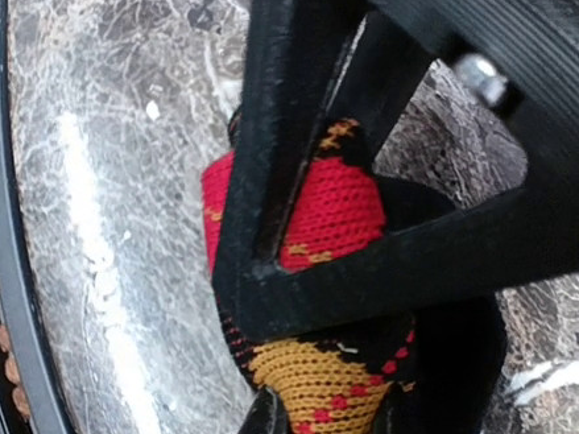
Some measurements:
Question: Is pixel (309,296) nearer the camera than pixel (8,82), or is it the reverse? Return JSON.
Answer: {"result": "pixel (309,296)"}

Question: Would you say pixel (348,144) is behind pixel (426,157), depth-wise, from the camera's view? Return JSON.
Answer: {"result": false}

Question: Please determine how far apart pixel (8,82) and pixel (106,277) are. (Unit: cm) A rough figure will do. Return JSON.
Answer: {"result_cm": 7}

Question: Please compute the straight-line distance between pixel (183,135) and pixel (348,144). (Unit: cm) A rough figure will do. Return JSON.
Answer: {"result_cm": 5}

Question: Let me know whether pixel (106,277) is farther from the camera than 5 centimetres. Return JSON.
Answer: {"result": true}

